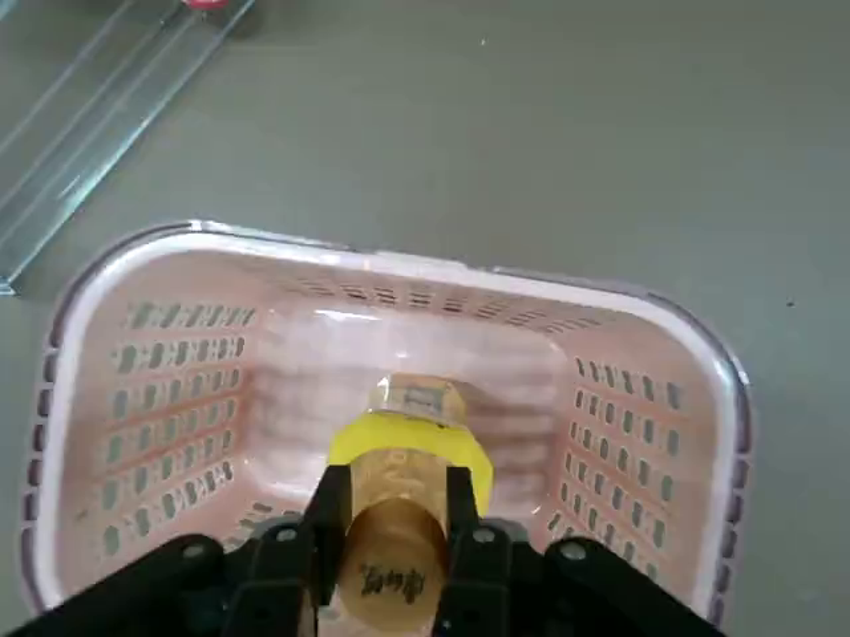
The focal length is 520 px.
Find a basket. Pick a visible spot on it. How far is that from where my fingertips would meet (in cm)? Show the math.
Where the fingertips would meet: pixel (399, 493), depth ≈ 15.6 cm
Basket: pixel (214, 348), depth ≈ 32.4 cm
Forward = object depth - fingertip depth = 32.4 - 15.6 = 16.8 cm
Right of the fingertips ≈ -12.6 cm
Down from the fingertips ≈ -3.6 cm
Distance = √(forward² + right² + down²) = √(16.8² + (-12.6)² + (-3.6)²) = 21.3 cm
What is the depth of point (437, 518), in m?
0.144
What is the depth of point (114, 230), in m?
0.386
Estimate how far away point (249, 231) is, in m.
0.216
